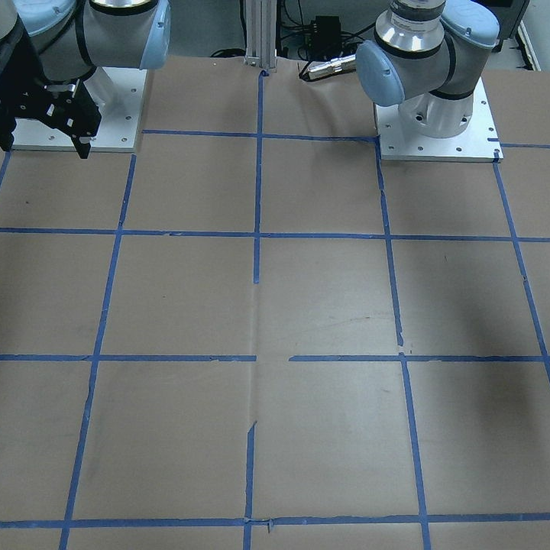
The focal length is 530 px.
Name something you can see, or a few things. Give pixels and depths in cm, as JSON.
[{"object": "aluminium frame post", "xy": [260, 15], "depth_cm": 108.9}]
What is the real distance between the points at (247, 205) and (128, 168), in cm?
25.0
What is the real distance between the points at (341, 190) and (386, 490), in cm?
54.7
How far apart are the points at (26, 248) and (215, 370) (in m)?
0.41
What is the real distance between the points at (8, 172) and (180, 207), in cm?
34.3
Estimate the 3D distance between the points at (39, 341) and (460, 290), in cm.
70.8
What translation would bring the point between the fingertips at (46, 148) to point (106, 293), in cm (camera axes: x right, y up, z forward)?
-2.6, -17.9, 26.8
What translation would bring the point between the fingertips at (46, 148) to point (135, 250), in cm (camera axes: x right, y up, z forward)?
1.0, -10.3, 31.2
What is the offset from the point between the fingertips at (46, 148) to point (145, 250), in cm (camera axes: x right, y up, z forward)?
2.7, -10.3, 31.5
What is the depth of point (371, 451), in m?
0.79
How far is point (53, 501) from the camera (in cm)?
73.5
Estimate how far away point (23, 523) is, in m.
0.72
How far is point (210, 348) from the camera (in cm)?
85.8
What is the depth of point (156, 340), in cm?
86.1
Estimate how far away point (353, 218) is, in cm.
99.9
